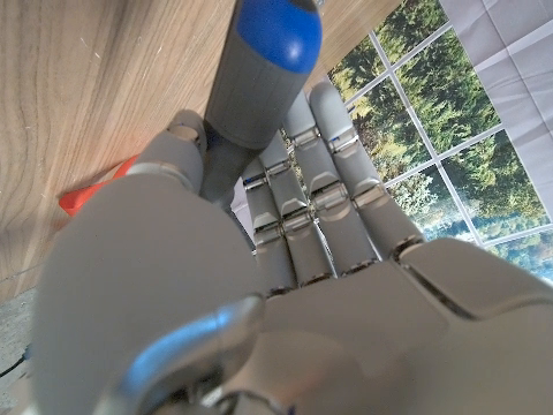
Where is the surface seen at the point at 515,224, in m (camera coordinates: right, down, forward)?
(0.472, 0.031, 0.495)

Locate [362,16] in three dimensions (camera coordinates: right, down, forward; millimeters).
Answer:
(149, -303, 448)

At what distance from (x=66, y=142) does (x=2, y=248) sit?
0.268 meters

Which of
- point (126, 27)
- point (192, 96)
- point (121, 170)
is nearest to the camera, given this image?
point (126, 27)

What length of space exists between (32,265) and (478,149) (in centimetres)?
94.9

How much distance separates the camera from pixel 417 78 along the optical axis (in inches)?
20.33

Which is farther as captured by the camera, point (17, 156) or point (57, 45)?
point (17, 156)

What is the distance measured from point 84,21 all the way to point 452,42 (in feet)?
1.858

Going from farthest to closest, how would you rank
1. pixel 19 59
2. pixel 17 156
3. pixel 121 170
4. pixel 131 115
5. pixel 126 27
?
pixel 121 170 → pixel 131 115 → pixel 17 156 → pixel 126 27 → pixel 19 59

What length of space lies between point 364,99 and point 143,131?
1.502 feet

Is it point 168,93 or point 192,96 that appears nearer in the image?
point 168,93

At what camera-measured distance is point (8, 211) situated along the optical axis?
12.95 inches

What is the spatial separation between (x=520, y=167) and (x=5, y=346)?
1.213 metres

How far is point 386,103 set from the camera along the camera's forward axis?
1.826ft

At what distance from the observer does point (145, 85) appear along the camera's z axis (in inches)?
10.92

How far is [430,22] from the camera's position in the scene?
1.587 ft

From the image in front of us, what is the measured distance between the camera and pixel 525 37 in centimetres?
42.3

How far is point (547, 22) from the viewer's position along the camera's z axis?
1.335 feet

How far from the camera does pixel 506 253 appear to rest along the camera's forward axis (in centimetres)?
51.6

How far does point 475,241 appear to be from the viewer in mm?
541

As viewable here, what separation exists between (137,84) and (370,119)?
1.573ft

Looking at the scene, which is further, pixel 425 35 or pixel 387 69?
pixel 387 69

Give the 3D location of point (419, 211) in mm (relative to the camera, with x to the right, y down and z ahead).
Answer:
(329, 9, 581)
